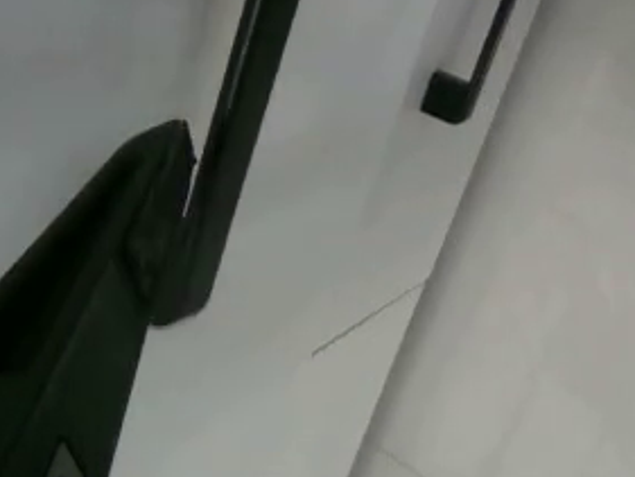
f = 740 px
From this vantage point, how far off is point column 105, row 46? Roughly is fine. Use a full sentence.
The z-distance from the camera to point column 105, row 46 is 15 centimeters.
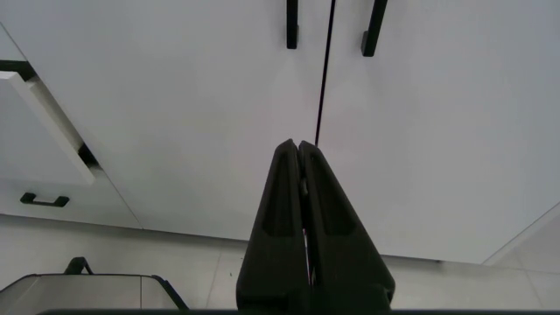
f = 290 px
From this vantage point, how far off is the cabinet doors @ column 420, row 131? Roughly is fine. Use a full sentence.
The z-distance from the camera to the cabinet doors @ column 420, row 131 is 37 centimeters.
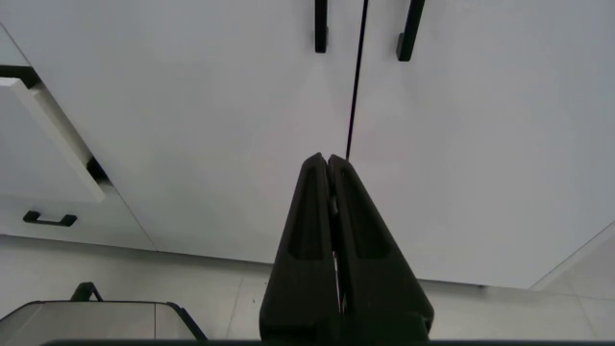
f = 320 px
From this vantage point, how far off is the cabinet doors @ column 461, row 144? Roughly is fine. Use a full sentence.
The z-distance from the camera to the cabinet doors @ column 461, row 144 is 37 centimeters.
